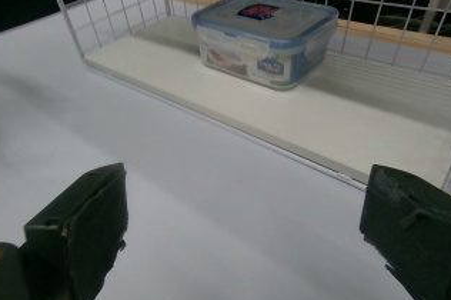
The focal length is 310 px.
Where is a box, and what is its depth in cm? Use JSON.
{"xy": [266, 36], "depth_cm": 25.6}
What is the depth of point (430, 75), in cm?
28.7
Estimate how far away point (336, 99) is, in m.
0.273
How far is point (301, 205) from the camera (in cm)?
21.3
